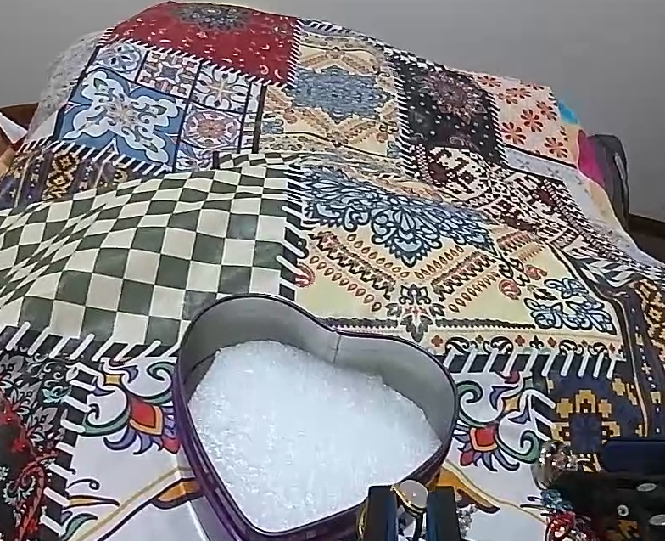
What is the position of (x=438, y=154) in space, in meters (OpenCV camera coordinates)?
(0.118, -0.137, 0.590)

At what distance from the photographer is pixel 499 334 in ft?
0.745

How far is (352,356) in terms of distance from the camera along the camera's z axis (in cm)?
19.3

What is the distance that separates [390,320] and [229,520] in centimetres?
12.5

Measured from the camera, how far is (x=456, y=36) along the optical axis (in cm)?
133.3

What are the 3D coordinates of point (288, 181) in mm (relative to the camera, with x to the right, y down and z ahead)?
(-26, -53, 304)

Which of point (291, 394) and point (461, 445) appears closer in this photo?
point (291, 394)

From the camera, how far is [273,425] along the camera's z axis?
0.164 m

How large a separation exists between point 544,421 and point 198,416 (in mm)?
149

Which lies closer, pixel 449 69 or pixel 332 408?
pixel 332 408

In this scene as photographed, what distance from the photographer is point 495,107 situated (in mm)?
687

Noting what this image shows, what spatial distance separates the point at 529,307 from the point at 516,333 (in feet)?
0.087

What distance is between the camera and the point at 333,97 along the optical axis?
0.622 m

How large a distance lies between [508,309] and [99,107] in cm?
41.8

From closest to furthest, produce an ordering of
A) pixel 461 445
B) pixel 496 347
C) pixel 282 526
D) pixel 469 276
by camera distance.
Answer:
pixel 282 526 < pixel 461 445 < pixel 496 347 < pixel 469 276

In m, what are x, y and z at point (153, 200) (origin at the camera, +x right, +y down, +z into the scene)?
(-0.093, -0.038, 0.259)

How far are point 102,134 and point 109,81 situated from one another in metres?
0.094

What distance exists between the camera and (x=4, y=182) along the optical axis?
1.249ft

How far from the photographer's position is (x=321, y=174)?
1.034 feet

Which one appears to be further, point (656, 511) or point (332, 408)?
point (332, 408)

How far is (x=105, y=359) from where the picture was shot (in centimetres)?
19.8

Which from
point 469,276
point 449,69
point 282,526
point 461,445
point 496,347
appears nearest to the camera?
point 282,526

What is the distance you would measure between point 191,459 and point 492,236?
0.210 metres
